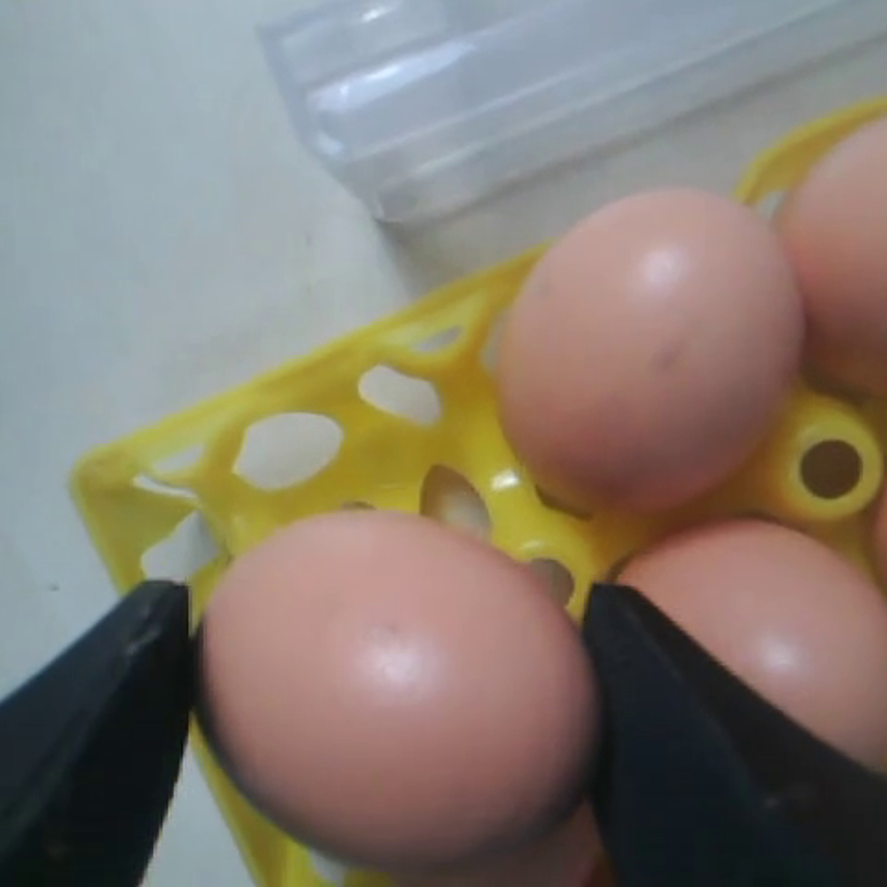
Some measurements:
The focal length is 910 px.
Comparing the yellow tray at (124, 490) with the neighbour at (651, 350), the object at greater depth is the yellow tray.
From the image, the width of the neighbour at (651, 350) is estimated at 40 millimetres.
